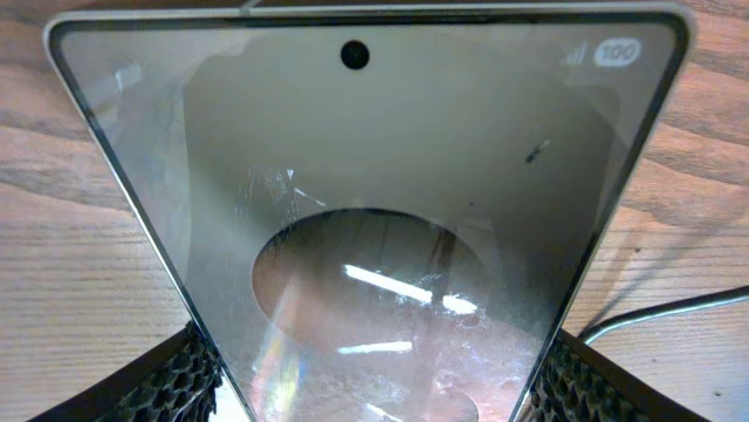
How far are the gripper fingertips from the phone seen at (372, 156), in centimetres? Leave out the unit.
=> 5.1
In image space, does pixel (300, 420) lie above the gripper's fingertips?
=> no
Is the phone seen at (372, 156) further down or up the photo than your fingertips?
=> up
